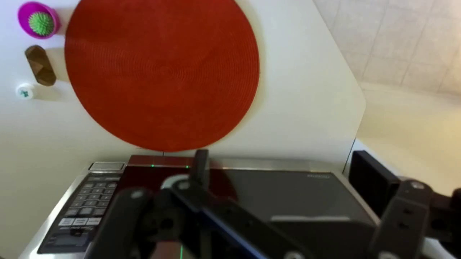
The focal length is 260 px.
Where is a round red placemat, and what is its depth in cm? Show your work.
Location: (162, 58)
Opposite edges: (69, 75), (258, 75)
Apparent size = 258 - 69 = 189 px
True size ≈ 37.5 cm
Distance from the camera = focal length × true size / apparent size = 260 × 37.5 / 189 = 51.6 cm
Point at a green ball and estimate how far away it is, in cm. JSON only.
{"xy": [40, 22], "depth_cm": 46.1}
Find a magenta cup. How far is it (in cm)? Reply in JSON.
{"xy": [27, 11], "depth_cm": 45.3}
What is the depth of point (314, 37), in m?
0.53
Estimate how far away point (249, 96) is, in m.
0.57
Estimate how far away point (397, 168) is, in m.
0.55
